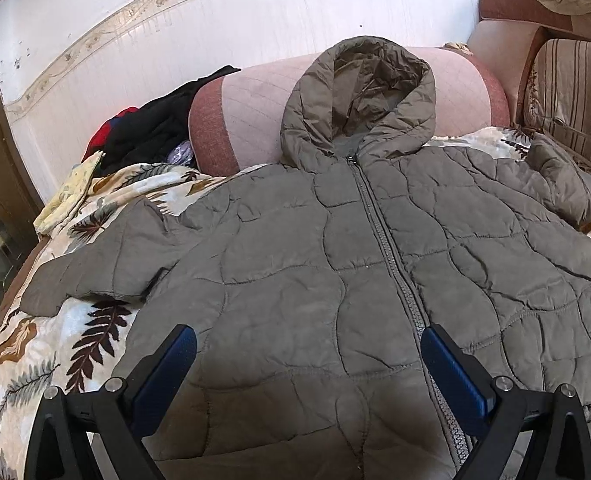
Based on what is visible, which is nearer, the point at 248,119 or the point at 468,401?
the point at 468,401

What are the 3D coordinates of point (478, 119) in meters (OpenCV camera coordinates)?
(0.437, -0.299, 0.481)

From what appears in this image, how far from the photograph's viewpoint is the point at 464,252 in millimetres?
203

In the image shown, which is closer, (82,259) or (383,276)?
(383,276)

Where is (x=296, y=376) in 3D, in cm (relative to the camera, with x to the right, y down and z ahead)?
(0.0, 8.6, 15.1)

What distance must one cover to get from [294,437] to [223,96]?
0.59 m

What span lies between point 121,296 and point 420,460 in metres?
0.28

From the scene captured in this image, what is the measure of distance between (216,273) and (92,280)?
15.4 cm

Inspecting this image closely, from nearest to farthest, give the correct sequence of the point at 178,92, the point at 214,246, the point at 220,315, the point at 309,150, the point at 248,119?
the point at 220,315, the point at 214,246, the point at 309,150, the point at 248,119, the point at 178,92

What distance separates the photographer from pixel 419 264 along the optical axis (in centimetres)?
20.7

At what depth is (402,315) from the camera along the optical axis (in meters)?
0.17

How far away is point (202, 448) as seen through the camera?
11.9 cm

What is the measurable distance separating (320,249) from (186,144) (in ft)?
1.66

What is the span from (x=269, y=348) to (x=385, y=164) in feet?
0.95

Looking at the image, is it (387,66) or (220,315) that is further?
(387,66)

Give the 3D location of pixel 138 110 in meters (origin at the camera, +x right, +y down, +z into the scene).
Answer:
(-0.473, -0.388, 0.625)

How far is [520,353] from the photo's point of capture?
11.8 centimetres

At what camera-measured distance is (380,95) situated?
440 mm

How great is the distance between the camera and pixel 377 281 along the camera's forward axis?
0.20m

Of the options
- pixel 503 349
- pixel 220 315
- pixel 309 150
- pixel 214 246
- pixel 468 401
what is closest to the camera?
pixel 468 401

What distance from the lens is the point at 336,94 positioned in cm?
42.2

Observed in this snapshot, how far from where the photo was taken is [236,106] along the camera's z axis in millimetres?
494

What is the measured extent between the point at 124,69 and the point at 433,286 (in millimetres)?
986
